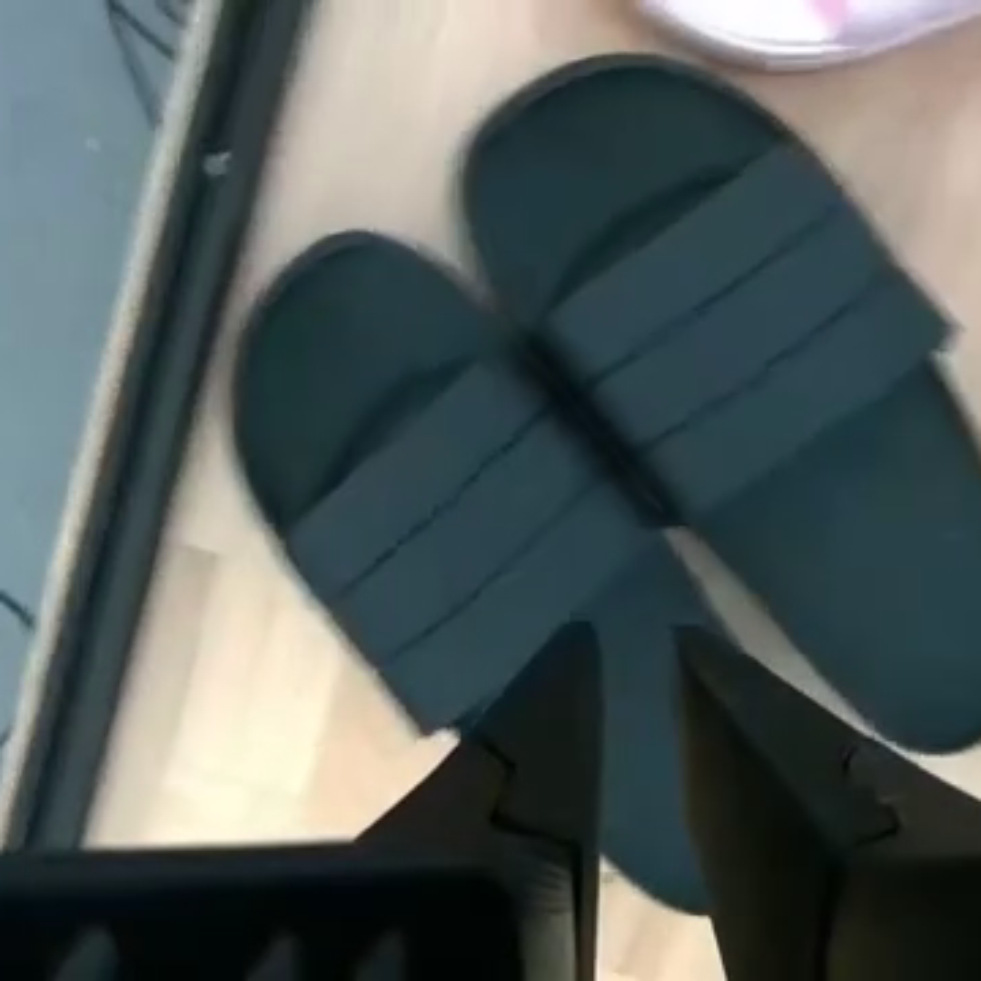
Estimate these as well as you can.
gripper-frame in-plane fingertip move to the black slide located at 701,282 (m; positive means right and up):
[0.026, 0.031]
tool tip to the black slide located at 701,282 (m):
0.135
